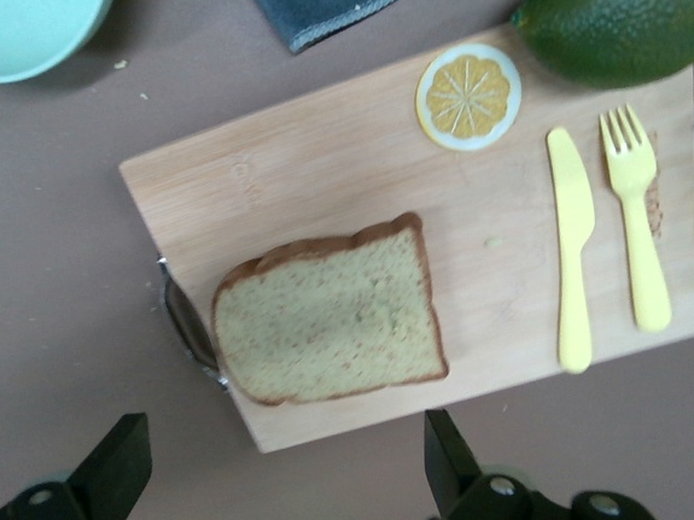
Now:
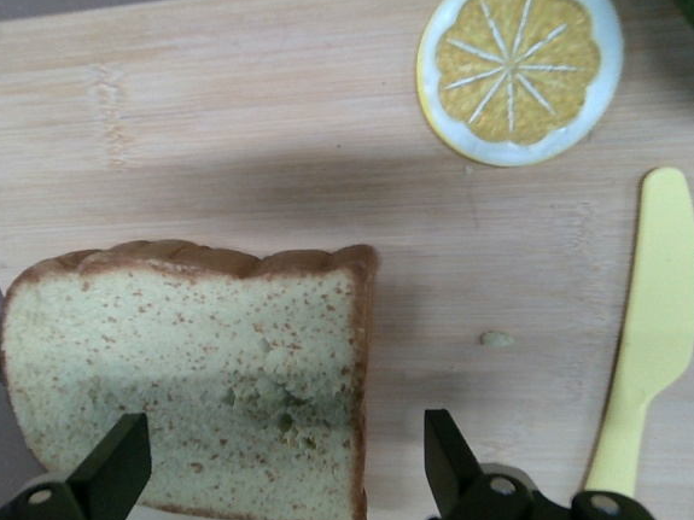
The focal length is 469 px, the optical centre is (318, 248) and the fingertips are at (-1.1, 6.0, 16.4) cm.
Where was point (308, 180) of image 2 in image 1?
[370, 185]
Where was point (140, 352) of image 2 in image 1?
[301, 309]
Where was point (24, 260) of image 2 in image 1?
[206, 279]
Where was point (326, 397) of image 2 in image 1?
[412, 301]
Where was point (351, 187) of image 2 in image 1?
[395, 182]
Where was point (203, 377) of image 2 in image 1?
[341, 311]
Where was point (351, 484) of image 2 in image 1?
[436, 346]
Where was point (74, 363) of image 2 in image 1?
[262, 328]
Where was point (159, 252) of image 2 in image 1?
[299, 249]
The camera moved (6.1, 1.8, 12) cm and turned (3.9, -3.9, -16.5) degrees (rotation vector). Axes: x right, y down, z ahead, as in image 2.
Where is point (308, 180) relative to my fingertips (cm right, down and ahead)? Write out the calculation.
In image 1: (370, 185)
Lens distortion: small
Corrected for the turn = (370, 185) rotated by (-3.9, 3.9, 16.5) degrees = (413, 238)
Parallax in x = 413 - 308 = 105 px
Pixels from centre = 413 - 318 = 95 px
Depth = (focal length × move right - pixels from centre × move ahead) / parallax = (469 × 6.1 - 95 × 12) / 105 = (2860.9 - 1140) / 105 = 1720.9 / 105 = 16.4 cm
Right of the camera = (x - centre x) × depth / focal length = (308 - 318) × 16.4 / 469 = -0.3 cm
Down from the camera = (y - centre y) × depth / focal length = (180 - 248) × 16.4 / 469 = -2.4 cm
From the fingertips = (right, down, depth) - fingertips = (-0.3, -2.4, 16.4) - (-1.1, 6.0, 16.4) = (0.8, -8.4, 0.0) cm
If I closed now, would that point be between the fingertips? no
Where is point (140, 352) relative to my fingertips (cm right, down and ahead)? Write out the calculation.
In image 1: (301, 309)
Lens distortion: small
Corrected for the turn = (301, 309) rotated by (-3.9, 3.9, 16.5) degrees = (311, 338)
Parallax in x = 311 - 140 = 171 px
Pixels from centre = 311 - 318 = -7 px
Depth = (focal length × move right - pixels from centre × move ahead) / parallax = (469 × 6.1 - (-7) × 12) / 171 = (2860.9 - (-84)) / 171 = 2944.9 / 171 = 17.2 cm
Right of the camera = (x - centre x) × depth / focal length = (140 - 318) × 17.2 / 469 = -6.5 cm
Down from the camera = (y - centre y) × depth / focal length = (352 - 248) × 17.2 / 469 = 3.8 cm
From the fingertips = (right, down, depth) - fingertips = (-6.5, 3.8, 17.2) - (-1.1, 6.0, 16.4) = (-5.4, -2.2, 0.8) cm
If I closed now, would that point be between the fingertips? no
